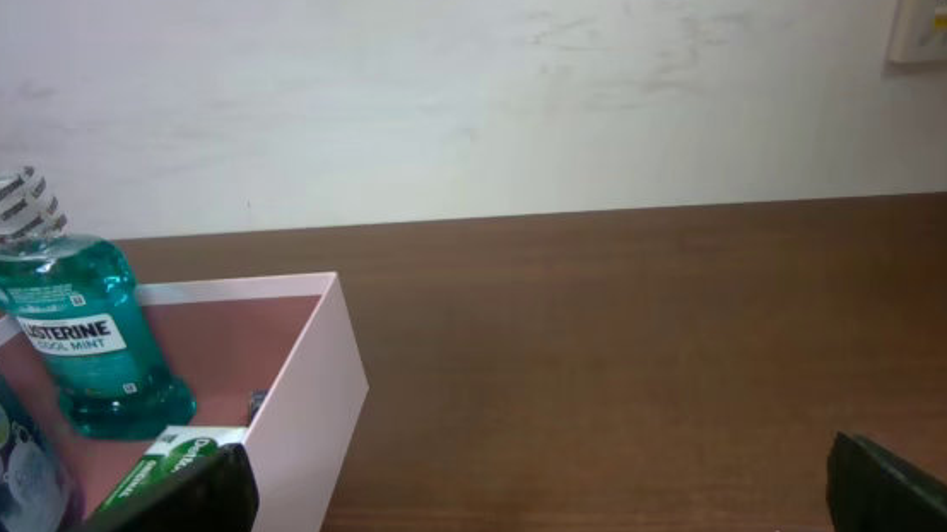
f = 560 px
* **left or right from the jaws to the teal bottle seen at (x=72, y=334):** Left
* **remaining stroke from the gripper tips to the teal bottle seen at (x=72, y=334):** 19.3 cm
